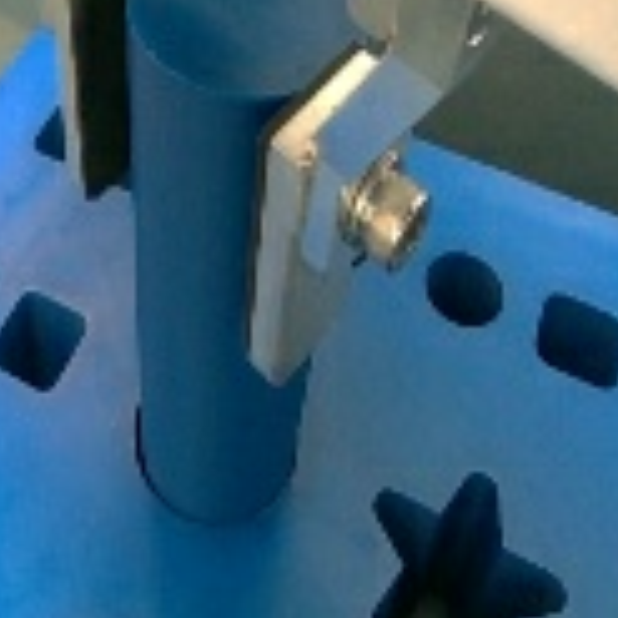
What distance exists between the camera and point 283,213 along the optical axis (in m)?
0.121

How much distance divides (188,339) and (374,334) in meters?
0.087

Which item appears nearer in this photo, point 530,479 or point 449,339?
point 530,479

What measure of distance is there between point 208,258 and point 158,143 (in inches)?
0.74

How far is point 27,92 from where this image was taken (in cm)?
27.0

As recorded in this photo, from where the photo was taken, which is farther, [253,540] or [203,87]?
[253,540]

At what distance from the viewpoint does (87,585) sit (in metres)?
0.179

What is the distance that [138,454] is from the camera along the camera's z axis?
0.666 ft

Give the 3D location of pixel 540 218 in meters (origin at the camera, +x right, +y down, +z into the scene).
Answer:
(0.070, -0.020, 0.261)

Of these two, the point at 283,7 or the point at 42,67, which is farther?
the point at 42,67

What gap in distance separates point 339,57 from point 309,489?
9.9 centimetres

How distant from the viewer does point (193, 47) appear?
0.402 feet

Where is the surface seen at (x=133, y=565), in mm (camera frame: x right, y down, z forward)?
(-42, 47, 184)

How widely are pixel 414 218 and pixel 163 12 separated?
0.047 meters

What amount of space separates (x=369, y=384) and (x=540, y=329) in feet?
0.200

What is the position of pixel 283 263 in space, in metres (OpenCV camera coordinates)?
(-0.004, -0.005, 0.127)

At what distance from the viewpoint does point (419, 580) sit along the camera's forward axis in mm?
225

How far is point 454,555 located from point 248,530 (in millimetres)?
67

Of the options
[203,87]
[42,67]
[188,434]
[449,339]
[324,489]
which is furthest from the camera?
[42,67]

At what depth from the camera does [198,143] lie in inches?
4.92

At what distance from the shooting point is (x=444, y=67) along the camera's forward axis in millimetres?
115

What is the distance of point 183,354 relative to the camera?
6.16 inches

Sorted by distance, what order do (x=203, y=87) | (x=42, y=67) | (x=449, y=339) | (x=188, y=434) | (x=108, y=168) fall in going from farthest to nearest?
(x=42, y=67), (x=449, y=339), (x=188, y=434), (x=108, y=168), (x=203, y=87)
